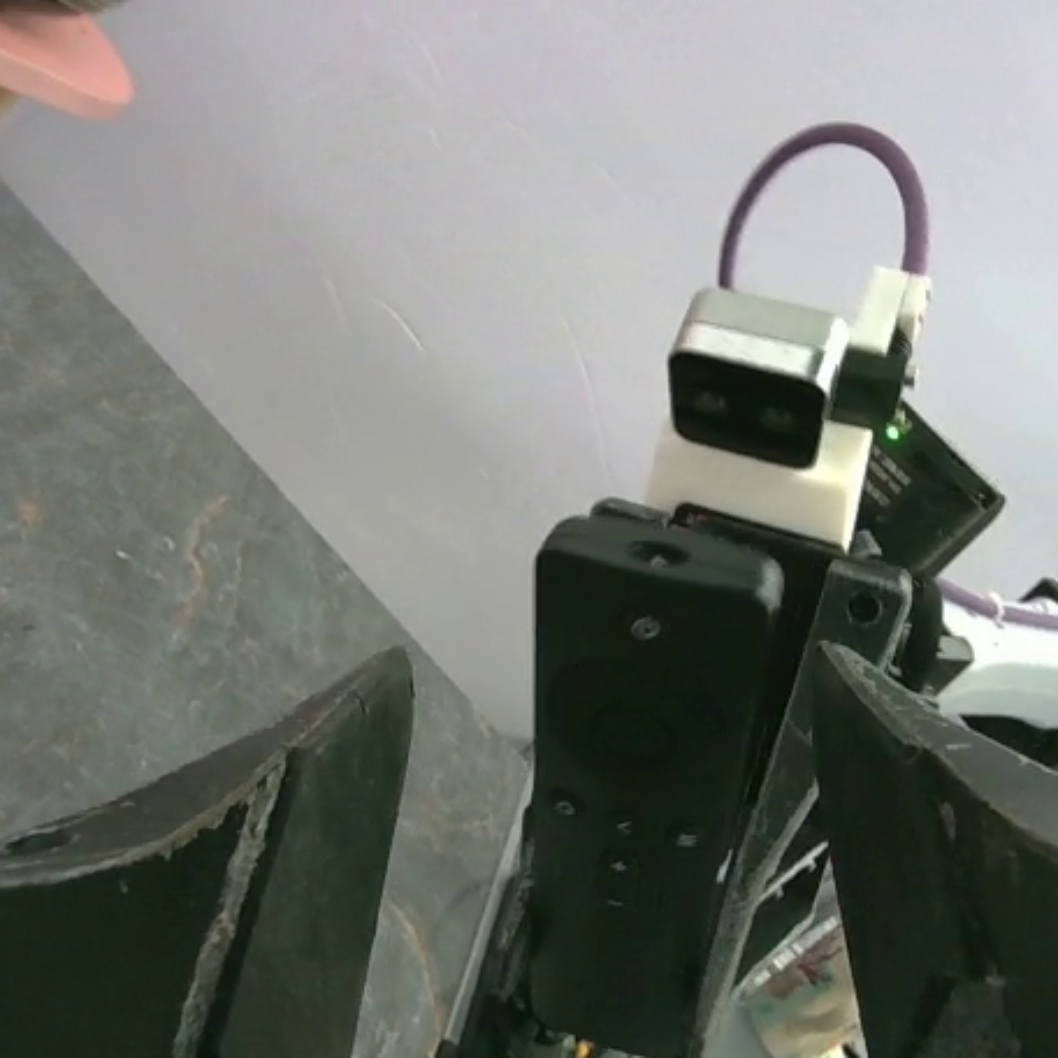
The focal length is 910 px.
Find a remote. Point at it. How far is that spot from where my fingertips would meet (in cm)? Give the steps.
Where the fingertips would meet: at (607, 671), depth ≈ 14.9 cm
Remote: at (657, 618), depth ≈ 14.2 cm
Ahead = object depth − fingertip depth = 14.2 − 14.9 = -0.7 cm
Right of the fingertips ≈ 0.8 cm
Down from the fingertips ≈ -0.9 cm
Total distance = √(ahead² + right² + down²) = √((-0.7)² + 0.8² + (-0.9)²) = 1.4 cm
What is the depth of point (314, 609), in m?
0.692
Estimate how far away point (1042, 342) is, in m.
0.771
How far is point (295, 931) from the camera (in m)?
0.095
